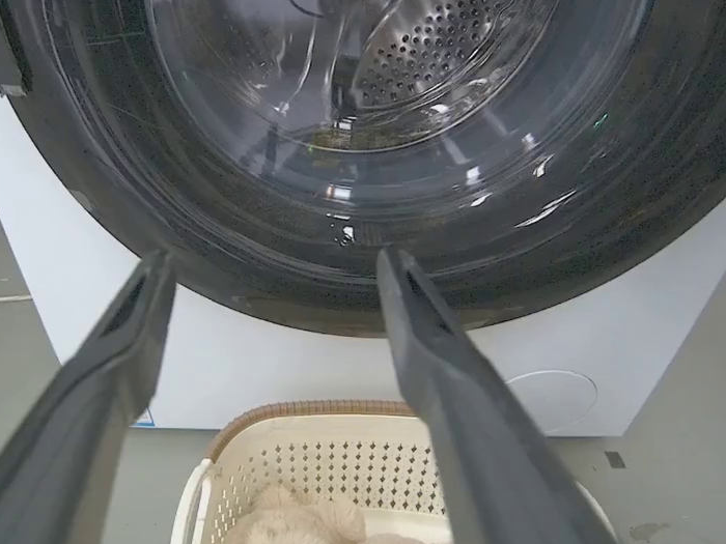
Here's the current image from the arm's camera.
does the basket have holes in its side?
yes, its side is covered in small holes.
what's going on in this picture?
a gripper with two grey fingers is in front of a white front-loading washing machine with a round dark-rimmed door, and a cream basket holding something fluffy and beige sits below it.
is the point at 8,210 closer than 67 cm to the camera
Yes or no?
yes
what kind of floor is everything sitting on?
it's a plain grey floor.
